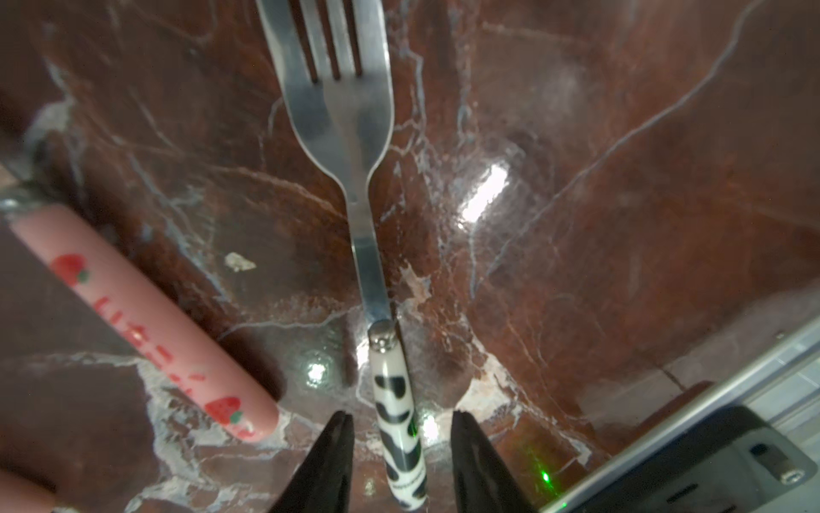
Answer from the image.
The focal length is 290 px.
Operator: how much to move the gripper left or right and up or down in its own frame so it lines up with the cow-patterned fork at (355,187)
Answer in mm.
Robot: 13 mm left and 70 mm up
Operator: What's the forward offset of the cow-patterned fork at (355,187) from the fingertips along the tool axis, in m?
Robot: about 0.012 m
